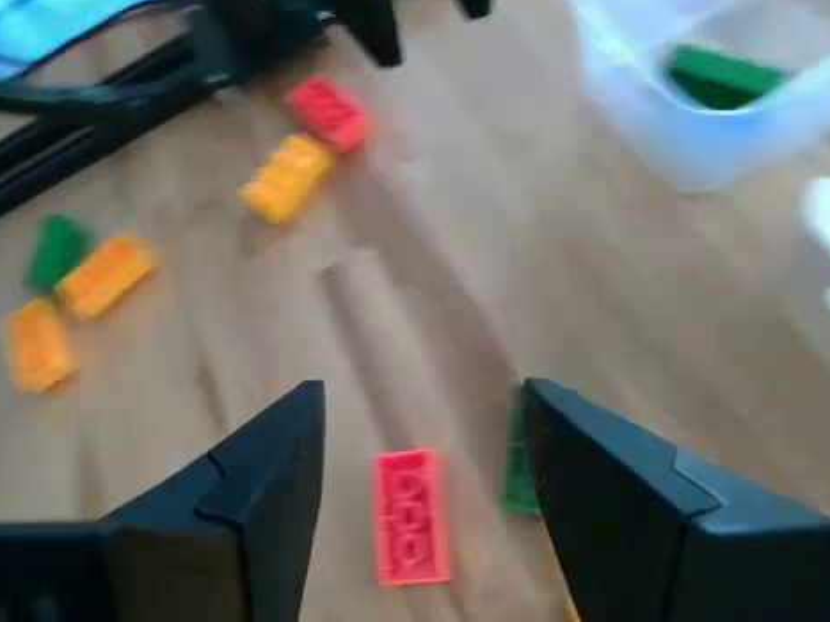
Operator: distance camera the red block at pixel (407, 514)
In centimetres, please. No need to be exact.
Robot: About 30 cm from the camera.
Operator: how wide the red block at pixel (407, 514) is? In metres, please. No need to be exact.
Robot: It measures about 0.04 m.
